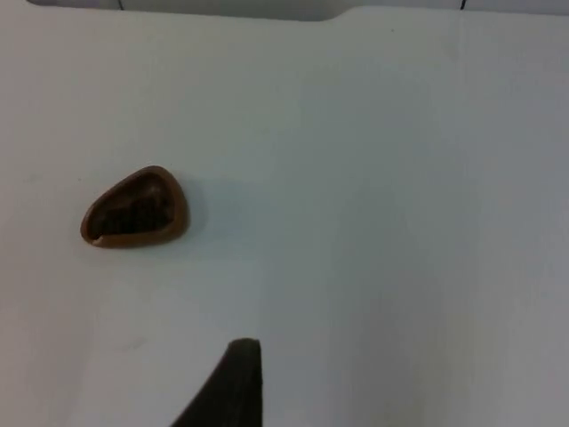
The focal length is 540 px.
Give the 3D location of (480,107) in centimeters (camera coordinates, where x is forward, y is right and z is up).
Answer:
(54.3, 19.6, 12.1)

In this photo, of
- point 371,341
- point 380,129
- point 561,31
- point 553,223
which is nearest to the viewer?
point 371,341

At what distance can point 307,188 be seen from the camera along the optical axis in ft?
1.682

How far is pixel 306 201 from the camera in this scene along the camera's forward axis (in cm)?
50.6

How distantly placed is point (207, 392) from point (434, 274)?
1.311 feet

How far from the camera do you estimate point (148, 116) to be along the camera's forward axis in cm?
56.1

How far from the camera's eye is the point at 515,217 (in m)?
0.487

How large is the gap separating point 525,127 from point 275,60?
264 mm

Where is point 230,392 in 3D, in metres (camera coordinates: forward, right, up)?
(0.093, -0.009, -0.028)

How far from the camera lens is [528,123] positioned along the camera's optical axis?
532 mm

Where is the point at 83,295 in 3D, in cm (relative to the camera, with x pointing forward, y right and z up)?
(47.7, -17.5, -5.8)

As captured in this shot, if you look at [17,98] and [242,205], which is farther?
[17,98]

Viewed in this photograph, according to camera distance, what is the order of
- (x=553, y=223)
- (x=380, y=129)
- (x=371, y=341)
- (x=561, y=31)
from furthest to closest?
1. (x=561, y=31)
2. (x=380, y=129)
3. (x=553, y=223)
4. (x=371, y=341)

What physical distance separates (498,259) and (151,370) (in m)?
0.307

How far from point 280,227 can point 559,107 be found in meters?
0.301

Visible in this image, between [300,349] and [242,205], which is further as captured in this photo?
[242,205]

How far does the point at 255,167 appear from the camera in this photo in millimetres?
527

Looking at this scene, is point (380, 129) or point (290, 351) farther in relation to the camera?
point (380, 129)

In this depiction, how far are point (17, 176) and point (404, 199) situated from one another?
376mm

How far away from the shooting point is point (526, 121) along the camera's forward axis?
1.746 feet

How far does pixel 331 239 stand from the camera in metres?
0.487

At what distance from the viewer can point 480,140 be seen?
52.6 centimetres

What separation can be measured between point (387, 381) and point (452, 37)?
375 mm
